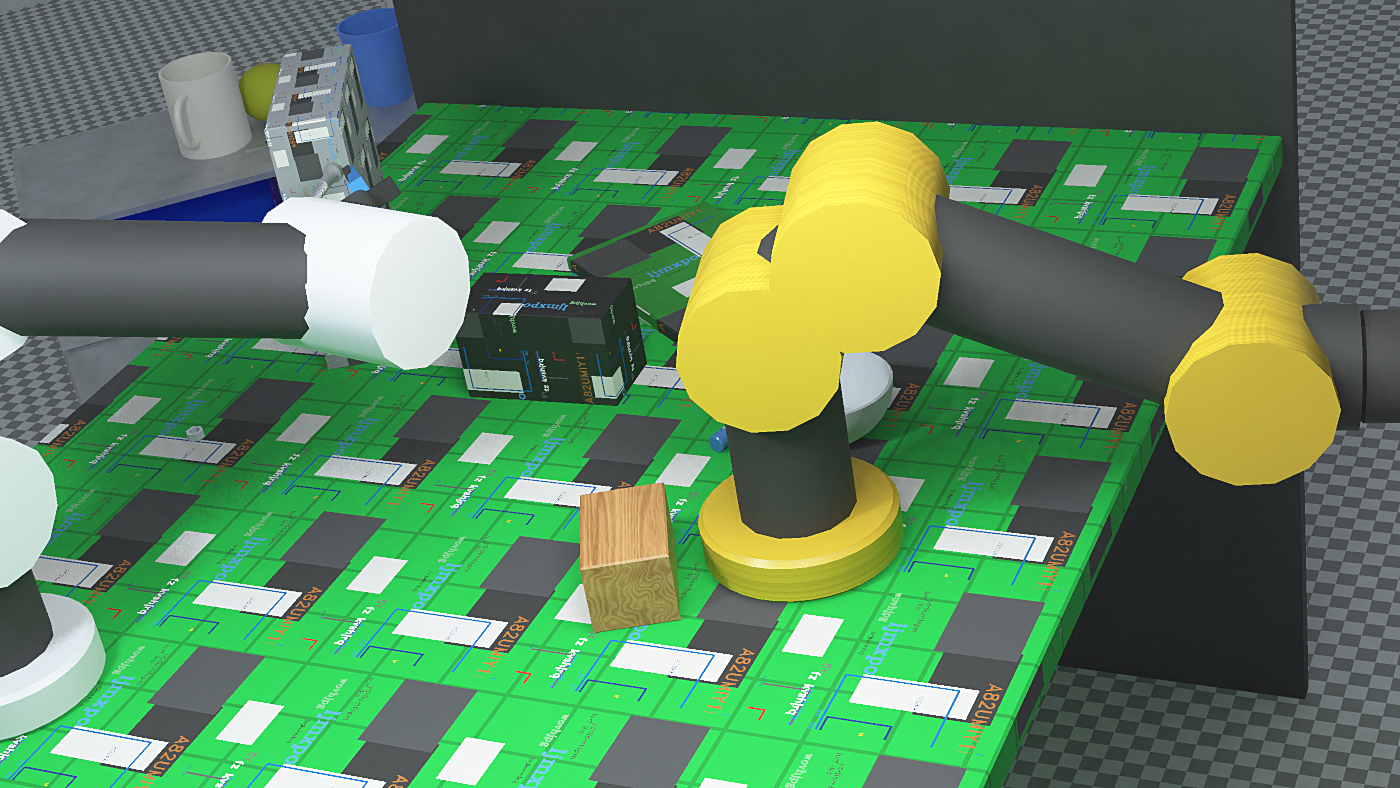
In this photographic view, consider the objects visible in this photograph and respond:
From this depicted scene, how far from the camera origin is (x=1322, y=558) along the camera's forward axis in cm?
257.9

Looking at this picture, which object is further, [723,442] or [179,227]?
[723,442]

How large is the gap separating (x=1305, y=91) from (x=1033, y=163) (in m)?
1.68

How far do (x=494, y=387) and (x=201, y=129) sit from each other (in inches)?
45.26

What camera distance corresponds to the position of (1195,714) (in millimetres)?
2384

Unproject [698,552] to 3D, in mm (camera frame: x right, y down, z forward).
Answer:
(-1, 113, 1635)

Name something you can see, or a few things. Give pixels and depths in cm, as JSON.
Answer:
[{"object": "box", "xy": [551, 338], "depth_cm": 181.2}, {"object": "bolt", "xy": [327, 179], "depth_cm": 180.3}]

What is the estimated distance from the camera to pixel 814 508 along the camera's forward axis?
5.118 ft

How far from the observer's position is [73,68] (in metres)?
4.54

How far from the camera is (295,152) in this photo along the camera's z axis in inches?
72.76

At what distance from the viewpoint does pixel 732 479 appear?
5.396 feet

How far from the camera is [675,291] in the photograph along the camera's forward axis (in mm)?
1952

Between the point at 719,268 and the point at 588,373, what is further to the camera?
the point at 588,373

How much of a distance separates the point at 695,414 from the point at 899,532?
0.861ft

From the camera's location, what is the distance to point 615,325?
1.81 m

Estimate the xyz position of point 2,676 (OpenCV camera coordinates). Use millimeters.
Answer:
(-476, 193, 1570)

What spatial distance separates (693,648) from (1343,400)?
17.80 inches

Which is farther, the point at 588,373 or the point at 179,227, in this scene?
the point at 588,373
